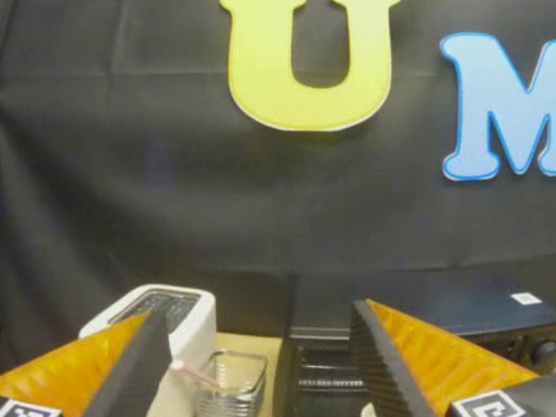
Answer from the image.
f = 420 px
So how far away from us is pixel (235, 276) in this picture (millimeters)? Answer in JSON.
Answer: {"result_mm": 726}
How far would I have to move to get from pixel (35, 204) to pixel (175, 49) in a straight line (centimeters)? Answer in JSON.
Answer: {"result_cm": 45.6}
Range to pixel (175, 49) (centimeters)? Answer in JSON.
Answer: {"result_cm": 68.1}
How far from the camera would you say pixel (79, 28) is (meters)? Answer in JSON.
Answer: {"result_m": 0.691}
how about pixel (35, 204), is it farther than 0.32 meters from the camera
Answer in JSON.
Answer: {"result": true}
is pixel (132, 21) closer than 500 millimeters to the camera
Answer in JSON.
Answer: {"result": false}
